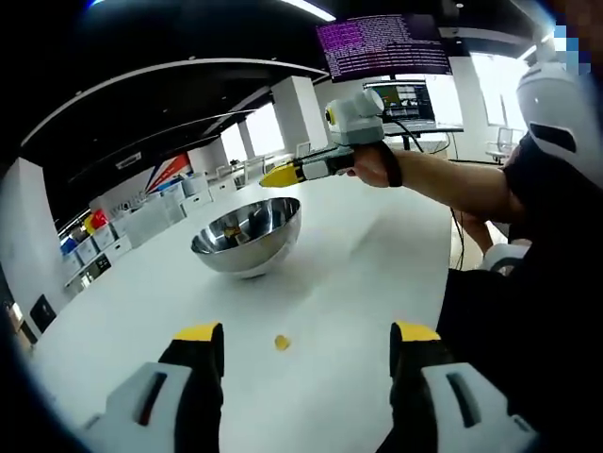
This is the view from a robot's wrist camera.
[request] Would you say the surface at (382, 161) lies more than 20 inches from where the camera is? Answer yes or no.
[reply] no
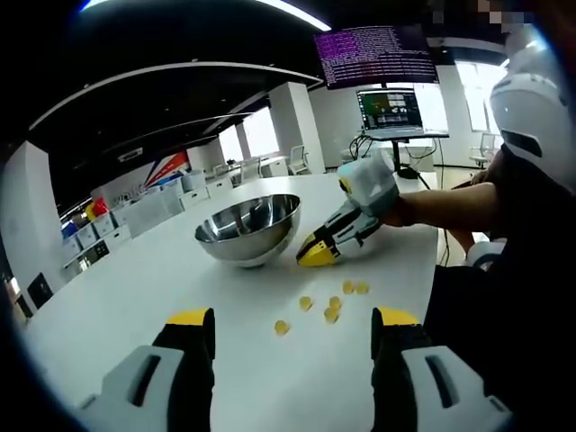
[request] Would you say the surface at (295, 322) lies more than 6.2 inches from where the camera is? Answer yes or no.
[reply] yes
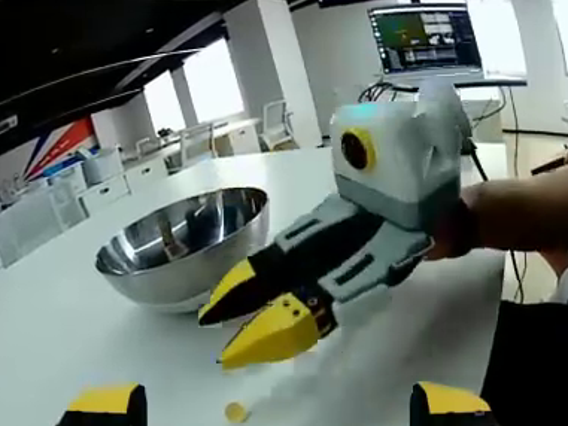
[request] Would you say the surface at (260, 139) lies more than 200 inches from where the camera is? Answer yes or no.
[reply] no
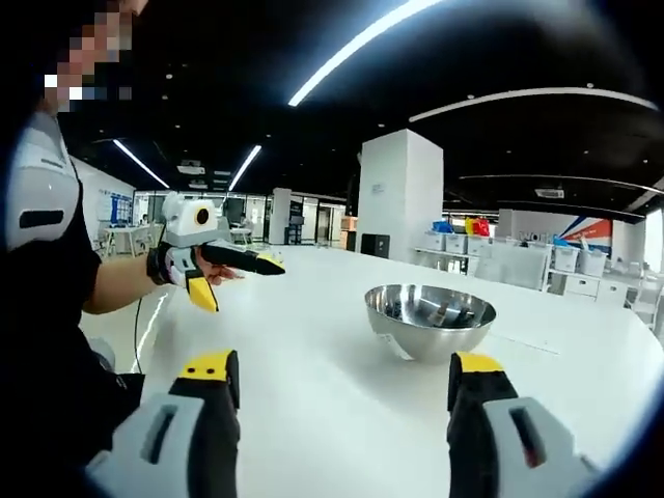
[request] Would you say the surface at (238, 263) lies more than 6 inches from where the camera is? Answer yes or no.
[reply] yes
